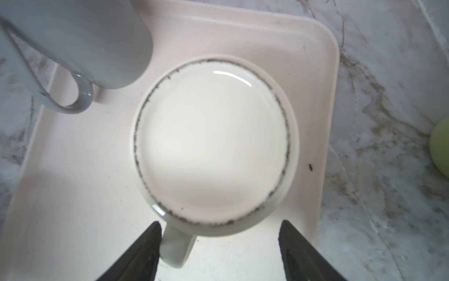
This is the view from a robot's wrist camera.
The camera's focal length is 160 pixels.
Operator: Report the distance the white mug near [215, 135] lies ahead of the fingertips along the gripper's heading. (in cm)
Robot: About 0.7 cm, forward only.
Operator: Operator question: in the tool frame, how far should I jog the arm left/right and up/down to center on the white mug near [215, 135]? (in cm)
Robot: It's 0.3 cm to the left and 5.5 cm up in the gripper's frame.
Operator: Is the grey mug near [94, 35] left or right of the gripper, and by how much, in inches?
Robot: From here, 3.6 in to the left.
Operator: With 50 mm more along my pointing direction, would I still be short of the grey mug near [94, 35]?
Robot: Yes.
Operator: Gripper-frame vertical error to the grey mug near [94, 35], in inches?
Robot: For the arm to point straight at the grey mug near [94, 35], its up/down shift in the gripper's frame is 3.9 in up.
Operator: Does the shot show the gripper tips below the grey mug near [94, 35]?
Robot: Yes.
